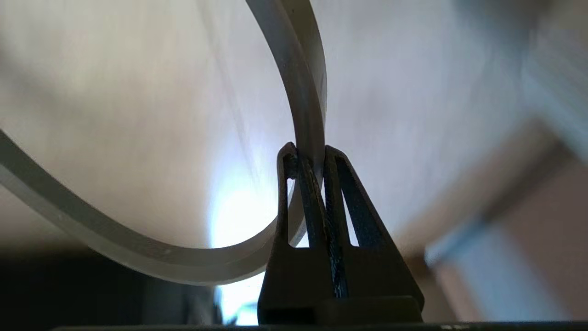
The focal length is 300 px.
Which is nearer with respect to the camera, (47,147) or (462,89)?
(47,147)

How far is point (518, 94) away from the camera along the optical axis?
0.428 meters

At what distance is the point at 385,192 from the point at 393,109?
0.234 m

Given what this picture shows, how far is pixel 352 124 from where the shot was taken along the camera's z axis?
38.4 centimetres

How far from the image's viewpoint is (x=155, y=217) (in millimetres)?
430

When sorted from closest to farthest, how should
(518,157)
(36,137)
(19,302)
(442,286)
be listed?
1. (36,137)
2. (19,302)
3. (518,157)
4. (442,286)

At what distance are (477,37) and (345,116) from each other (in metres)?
0.167

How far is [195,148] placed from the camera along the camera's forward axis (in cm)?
34.2

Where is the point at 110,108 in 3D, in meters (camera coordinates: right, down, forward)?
(-0.175, -0.055, 0.271)

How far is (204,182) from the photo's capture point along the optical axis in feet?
1.301

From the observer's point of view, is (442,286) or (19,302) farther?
(442,286)

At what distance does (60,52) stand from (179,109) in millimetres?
102

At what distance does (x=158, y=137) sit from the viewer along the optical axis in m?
0.314

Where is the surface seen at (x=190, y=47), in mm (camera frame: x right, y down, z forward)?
(-89, -101, 244)

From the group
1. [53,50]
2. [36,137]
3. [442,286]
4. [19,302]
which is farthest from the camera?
[442,286]

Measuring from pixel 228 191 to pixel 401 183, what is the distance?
1.079 ft

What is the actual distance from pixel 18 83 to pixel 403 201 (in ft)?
2.030

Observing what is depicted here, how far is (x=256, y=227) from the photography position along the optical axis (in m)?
0.545

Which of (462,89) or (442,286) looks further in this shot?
(442,286)

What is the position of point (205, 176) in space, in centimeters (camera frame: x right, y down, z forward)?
(-12.0, 1.3, 38.8)

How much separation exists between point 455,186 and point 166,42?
2.041 ft

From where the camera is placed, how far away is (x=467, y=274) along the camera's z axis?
833mm

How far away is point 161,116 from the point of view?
293 millimetres
